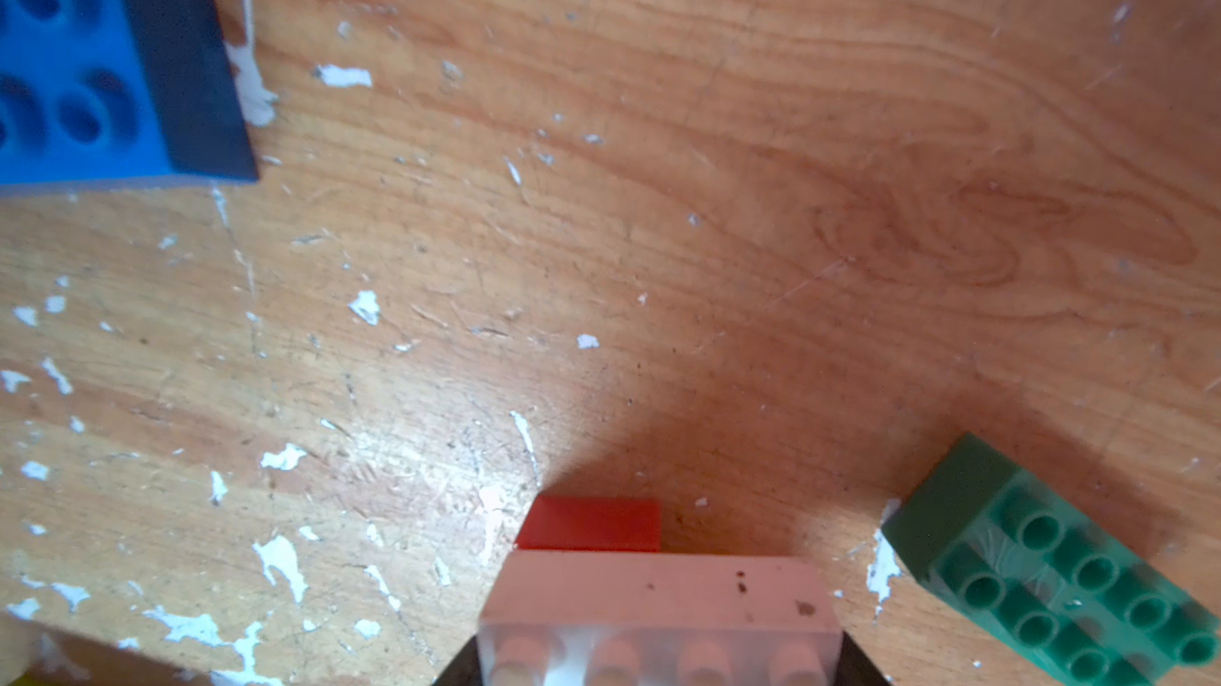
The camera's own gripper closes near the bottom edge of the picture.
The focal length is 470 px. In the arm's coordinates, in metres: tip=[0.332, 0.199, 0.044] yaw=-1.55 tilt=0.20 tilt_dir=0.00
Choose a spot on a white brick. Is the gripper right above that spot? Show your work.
White brick: pixel (657, 599)
Going straight down, the gripper lands at: (664, 659)
Offset right in the picture ≈ -0.002 m
Offset up in the picture ≈ 0.018 m
Picture right, in the arm's axes = (cos(yaw), sin(yaw)) = (cos(-1.55), sin(-1.55)) = (0.021, -1.000)
Picture up, in the arm's axes = (-sin(yaw), cos(yaw)) = (1.000, 0.021)
Move = offset right * picture right + offset up * picture up = -0.002 * (0.021, -1.000) + 0.018 * (1.000, 0.021) = (0.018, 0.002) m
Goal = tip + move = (0.332, 0.199) + (0.018, 0.002) = (0.350, 0.201) m
Distance to move = sqrt(0.018^2 + 0.002^2) = 0.018 m
Lined up (within 0.02 m)? 0.018 < 0.02, so yes
